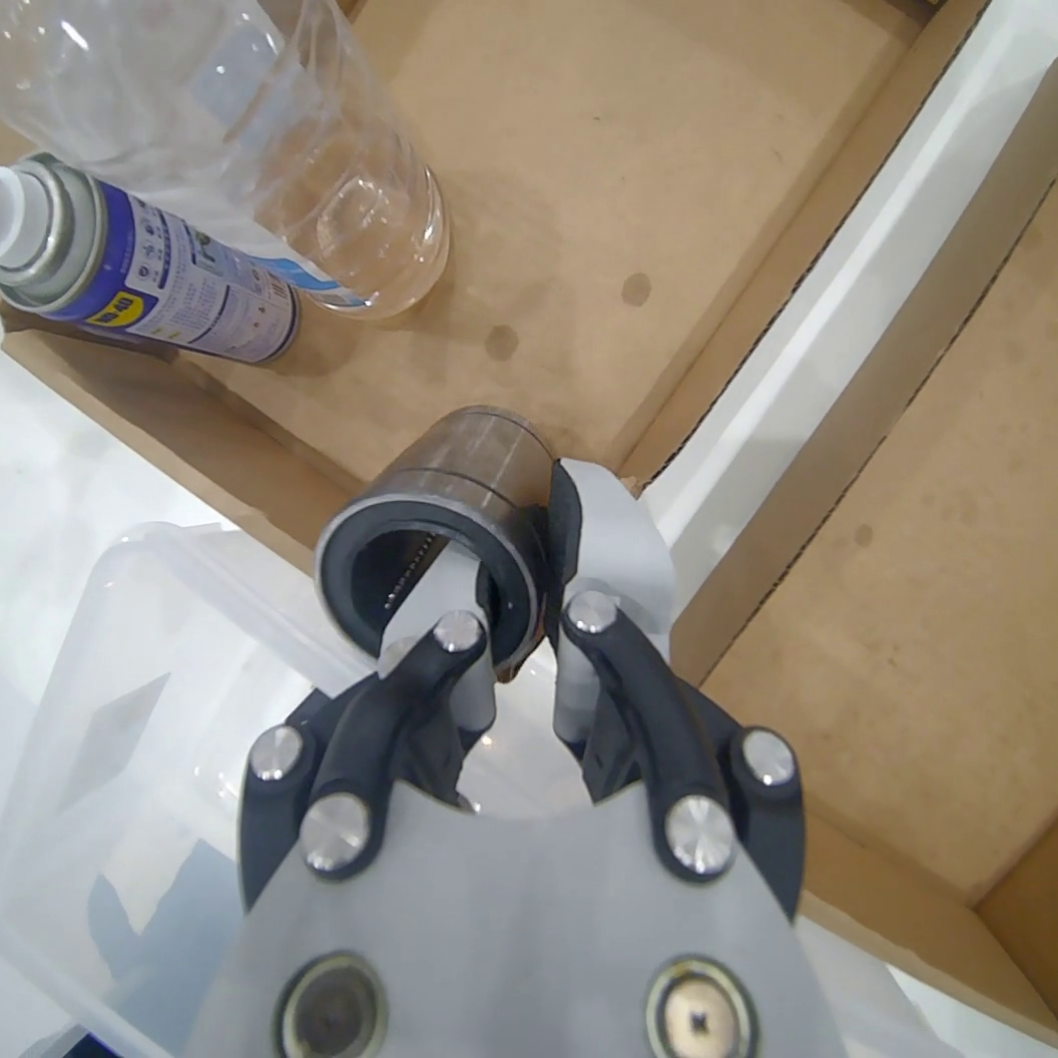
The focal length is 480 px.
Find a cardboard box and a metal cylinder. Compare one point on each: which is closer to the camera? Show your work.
Cardboard box: at (958, 651), depth ≈ 19.1 cm
Metal cylinder: at (473, 483), depth ≈ 10.6 cm
Comparison: 10.6 < 19.1
Answer: metal cylinder
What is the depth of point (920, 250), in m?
0.175
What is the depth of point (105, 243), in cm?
11.4
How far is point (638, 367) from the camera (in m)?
0.191
